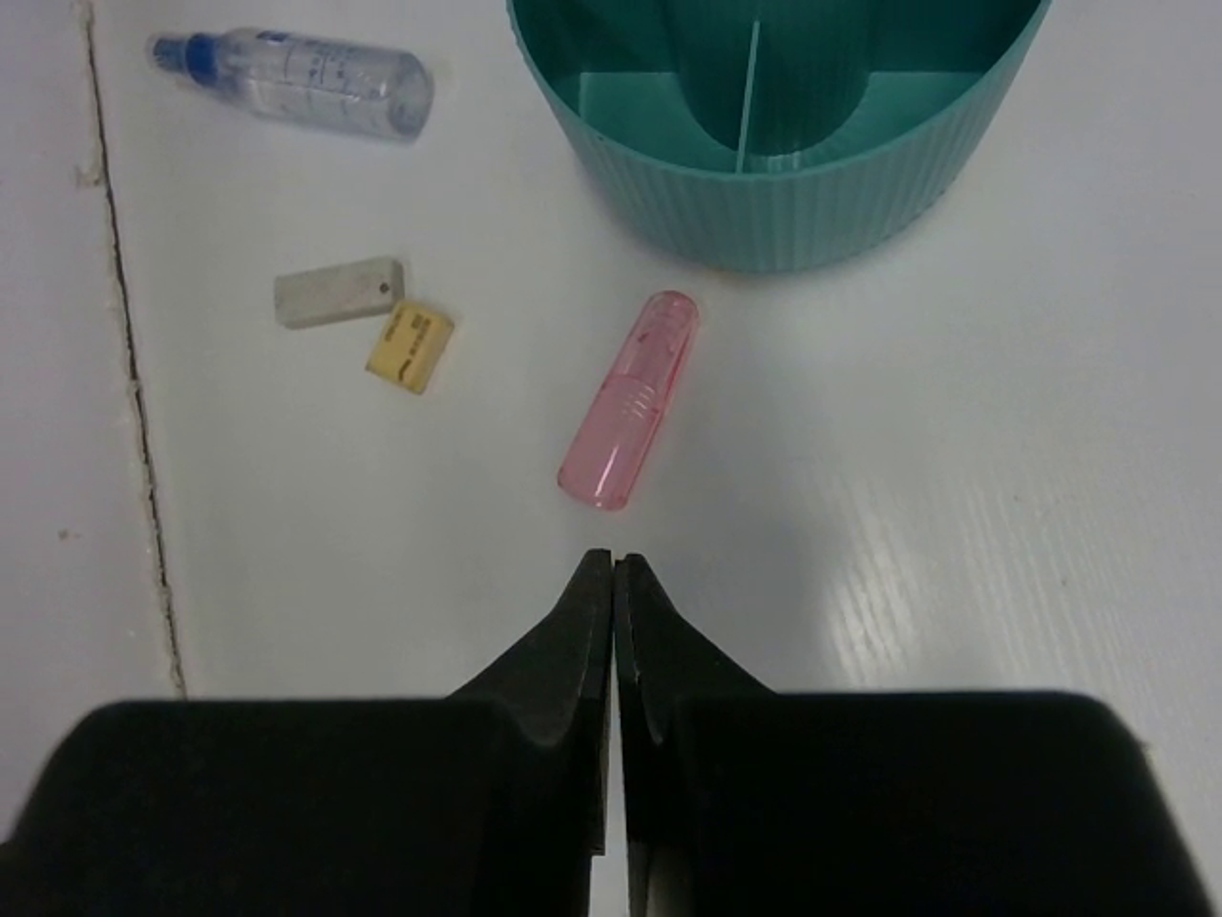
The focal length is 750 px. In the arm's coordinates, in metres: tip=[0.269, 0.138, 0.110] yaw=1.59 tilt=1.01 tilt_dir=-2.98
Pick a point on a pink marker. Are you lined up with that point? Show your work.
Pink marker: at (608, 449)
Where the gripper would land if lowered vertically: (694, 574)
Offset right in the picture: about -0.030 m
Offset up in the picture: about 0.046 m
Picture right, in the arm's axes = (cos(yaw), sin(yaw)) = (cos(1.59), sin(1.59)) = (-0.019, 1.000)
Picture up, in the arm's axes = (-sin(yaw), cos(yaw)) = (-1.000, -0.019)
Move = offset right * picture right + offset up * picture up = -0.030 * (-0.019, 1.000) + 0.046 * (-1.000, -0.019) = (-0.045, -0.031) m
Goal = tip + move = (0.269, 0.138) + (-0.045, -0.031) = (0.224, 0.107) m
Length of the move = sqrt((-0.045)^2 + (-0.031)^2) = 0.055 m
Lined up (within 0.02 m)? 0.055 >= 0.02, so no
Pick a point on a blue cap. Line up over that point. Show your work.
Blue cap: at (180, 56)
Where the gripper would land if lowered vertically: (694, 574)
Offset right in the picture: about -0.217 m
Offset up in the picture: about 0.224 m
Picture right, in the arm's axes = (cos(yaw), sin(yaw)) = (cos(1.59), sin(1.59)) = (-0.019, 1.000)
Picture up, in the arm's axes = (-sin(yaw), cos(yaw)) = (-1.000, -0.019)
Move = offset right * picture right + offset up * picture up = -0.217 * (-0.019, 1.000) + 0.224 * (-1.000, -0.019) = (-0.220, -0.221) m
Goal = tip + move = (0.269, 0.138) + (-0.220, -0.221) = (0.049, -0.083) m
Length of the move = sqrt((-0.220)^2 + (-0.221)^2) = 0.312 m
Already lined up (within 0.02 m)? 0.312 >= 0.02, so no
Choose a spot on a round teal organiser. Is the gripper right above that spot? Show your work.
Round teal organiser: at (766, 134)
Where the gripper would land if lowered vertically: (694, 574)
Offset right in the picture: about 0.032 m
Offset up in the picture: about 0.143 m
Picture right, in the arm's axes = (cos(yaw), sin(yaw)) = (cos(1.59), sin(1.59)) = (-0.019, 1.000)
Picture up, in the arm's axes = (-sin(yaw), cos(yaw)) = (-1.000, -0.019)
Move = offset right * picture right + offset up * picture up = 0.032 * (-0.019, 1.000) + 0.143 * (-1.000, -0.019) = (-0.144, 0.029) m
Goal = tip + move = (0.269, 0.138) + (-0.144, 0.029) = (0.125, 0.167) m
Length of the move = sqrt((-0.144)^2 + 0.029^2) = 0.147 m
Lined up (within 0.02 m)? 0.147 >= 0.02, so no
